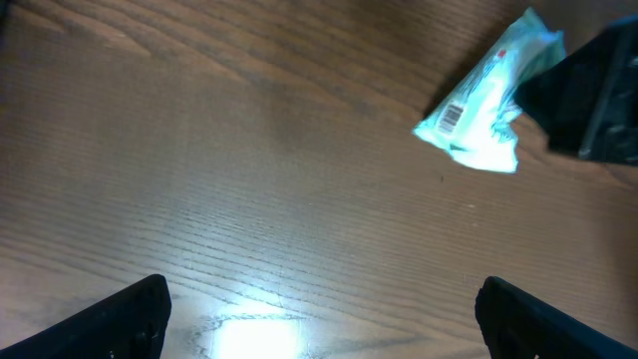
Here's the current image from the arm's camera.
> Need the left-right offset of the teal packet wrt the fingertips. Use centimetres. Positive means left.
-11.1
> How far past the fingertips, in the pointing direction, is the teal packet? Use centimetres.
16.9
